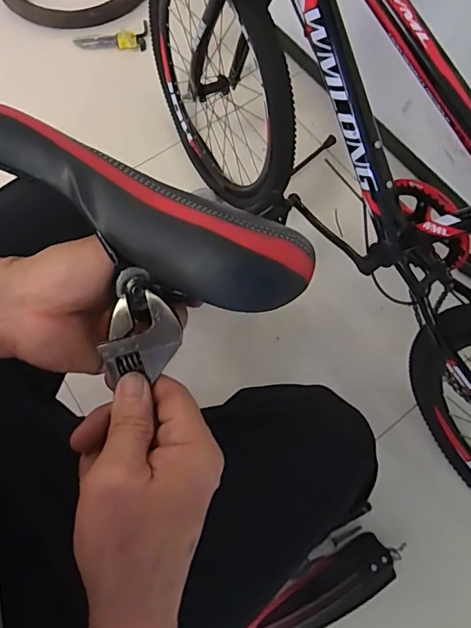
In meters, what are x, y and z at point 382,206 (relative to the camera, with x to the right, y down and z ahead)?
(0.218, -0.165, 0.692)

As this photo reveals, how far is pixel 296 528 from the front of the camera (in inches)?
18.49

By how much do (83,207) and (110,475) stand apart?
15.6 cm

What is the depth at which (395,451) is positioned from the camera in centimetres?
110.5

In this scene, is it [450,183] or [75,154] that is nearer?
[75,154]

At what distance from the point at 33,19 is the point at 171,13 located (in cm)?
56.1

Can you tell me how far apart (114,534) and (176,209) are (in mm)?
174

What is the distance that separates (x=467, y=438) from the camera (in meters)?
0.890

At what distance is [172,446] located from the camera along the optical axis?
0.277 metres

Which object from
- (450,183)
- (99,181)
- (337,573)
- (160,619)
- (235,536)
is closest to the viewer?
(160,619)

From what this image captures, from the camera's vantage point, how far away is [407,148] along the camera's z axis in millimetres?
1021

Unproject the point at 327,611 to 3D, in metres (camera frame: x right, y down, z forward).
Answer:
(0.142, 0.449, 0.848)

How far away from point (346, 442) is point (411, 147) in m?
0.776

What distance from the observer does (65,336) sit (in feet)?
1.042

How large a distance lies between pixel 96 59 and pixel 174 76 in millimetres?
378

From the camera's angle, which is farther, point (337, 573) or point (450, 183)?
point (450, 183)

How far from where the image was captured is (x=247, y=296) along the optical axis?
276 mm

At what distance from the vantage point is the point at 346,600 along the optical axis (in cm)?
85.7

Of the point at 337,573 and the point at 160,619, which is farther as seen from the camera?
the point at 337,573

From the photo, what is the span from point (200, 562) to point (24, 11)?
55.70 inches

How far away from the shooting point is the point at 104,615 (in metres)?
0.247

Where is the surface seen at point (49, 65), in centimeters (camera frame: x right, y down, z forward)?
(-54.0, -72.3, 124.6)

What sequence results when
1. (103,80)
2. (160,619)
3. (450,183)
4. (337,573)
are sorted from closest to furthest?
(160,619) → (337,573) → (450,183) → (103,80)
